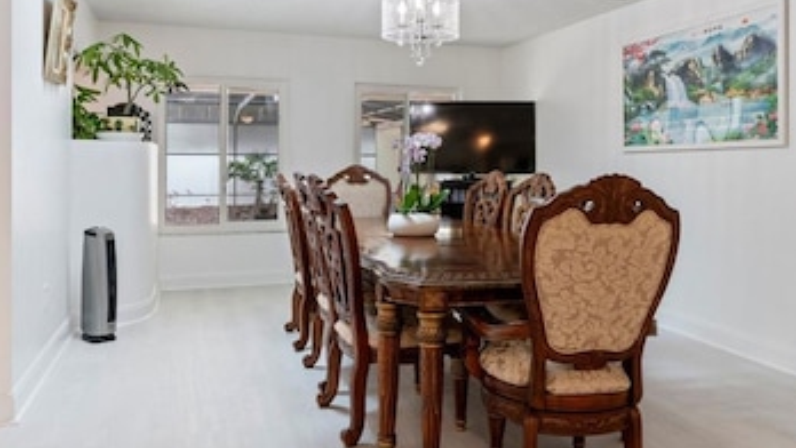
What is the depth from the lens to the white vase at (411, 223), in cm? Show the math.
Edges: (387, 224), (440, 225)
Physical size parallel to the image plane: about 28.6 cm
Apparent size = sqrt((440 - 387)^2 + (225 - 224)^2) = 53 px
Focal length: about 670 px
Depth = focal length * physical size / apparent size = 670 * 28.6 / 53 = 361.5 cm
